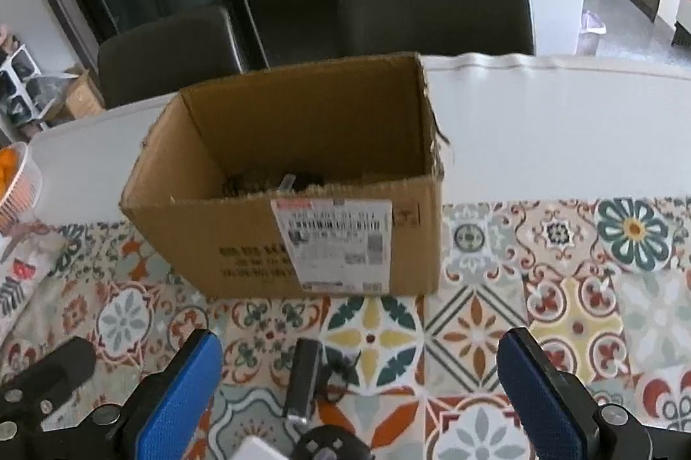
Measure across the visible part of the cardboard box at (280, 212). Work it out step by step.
Real span ≈ 20.3 cm
Opposite edges: (279, 68), (282, 296)
Span in pixels = √((282 - 279)² + (296 - 68)²) = 228 px
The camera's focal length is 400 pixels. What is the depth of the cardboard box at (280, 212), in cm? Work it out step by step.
Distance from the camera = focal length × real span / span in pixels = 400 × 20.3 / 228 = 35.6 cm
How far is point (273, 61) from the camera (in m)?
2.08
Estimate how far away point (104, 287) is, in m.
0.41
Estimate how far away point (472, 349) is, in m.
0.31
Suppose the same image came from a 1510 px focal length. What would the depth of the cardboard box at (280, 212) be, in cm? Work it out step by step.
Distance from the camera = focal length × real span / span in pixels = 1510 × 20.3 / 228 = 134.4 cm
